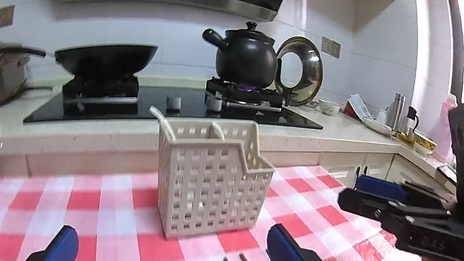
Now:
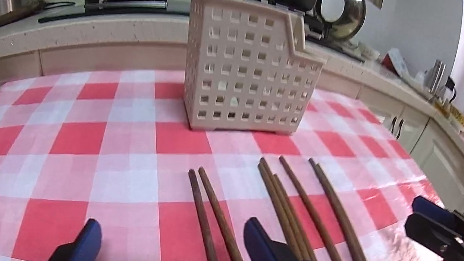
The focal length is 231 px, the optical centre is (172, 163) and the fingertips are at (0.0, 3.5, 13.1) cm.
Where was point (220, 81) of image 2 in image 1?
[187, 203]
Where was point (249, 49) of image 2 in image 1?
[209, 176]
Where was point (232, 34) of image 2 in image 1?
[194, 168]
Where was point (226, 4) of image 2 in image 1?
[188, 146]
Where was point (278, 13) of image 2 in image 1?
[232, 144]
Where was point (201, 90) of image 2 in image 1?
[172, 212]
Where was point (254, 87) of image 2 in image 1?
[215, 203]
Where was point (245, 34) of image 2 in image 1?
[205, 166]
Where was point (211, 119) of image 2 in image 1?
[181, 231]
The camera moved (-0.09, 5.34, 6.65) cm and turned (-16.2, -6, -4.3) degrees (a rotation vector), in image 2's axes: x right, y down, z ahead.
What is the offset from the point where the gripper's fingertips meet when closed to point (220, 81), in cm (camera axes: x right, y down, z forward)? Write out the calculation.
In image 1: (187, 203)
Lens distortion: too large to triangulate
Depth: about 21.4 cm
Right of the camera: about 4.7 cm
Down from the camera: about -8.1 cm
From the fingertips = (right, down, depth) - fingertips = (4.7, -8.1, 21.4) - (0.0, 3.5, 13.1) = (4.7, -11.6, 8.3) cm
Would the fingertips close on that exact spot? no
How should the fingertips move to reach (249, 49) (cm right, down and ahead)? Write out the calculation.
In image 1: (209, 176)
Lens distortion: too large to triangulate
Depth: about 19.0 cm
Right of the camera: about 7.2 cm
Down from the camera: about -10.8 cm
From the fingertips = (right, down, depth) - fingertips = (7.2, -10.8, 19.0) - (0.0, 3.5, 13.1) = (7.2, -14.3, 5.9) cm
Would the fingertips close on that exact spot? no
